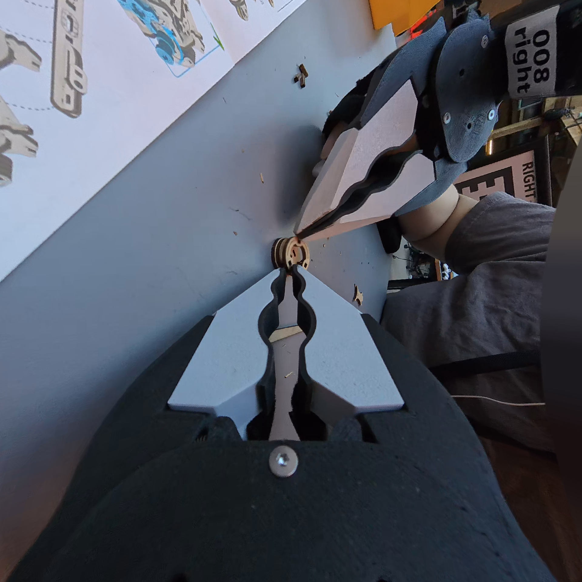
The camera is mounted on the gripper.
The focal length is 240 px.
[request] What's the camera depth reading for the point at (543, 133)? Answer in a sentence.
[reply] From where the picture was taken, the point at (543, 133) is about 496.9 cm away.
[request] What's the camera depth reading for the point at (420, 253)? Answer in a sentence.
[reply] The point at (420, 253) appears at a camera distance of 415.2 cm.
[request] Need depth of the point at (549, 564) from the camera. Answer in a sentence.
[reply] The scene depth at the point at (549, 564) is 17.8 cm.
[request] Give the depth of the point at (49, 317) relative to the camera. Answer in a sentence.
[reply] Relative to the camera, the point at (49, 317) sits at a depth of 6.9 cm.
[request] what is distance of the point at (143, 405) to the camera
Answer in a sentence.
[reply] From the lens, the point at (143, 405) is about 6.5 cm away.
[request] Would you say the point at (561, 144) is behind the point at (360, 41), depth-wise, from the camera's view? (Y/N)
[reply] Y.
[request] Estimate the true distance between the point at (360, 41) and the point at (49, 317). Answer in a sentence.
[reply] The distance separating the point at (360, 41) and the point at (49, 317) is roughly 45.3 cm.
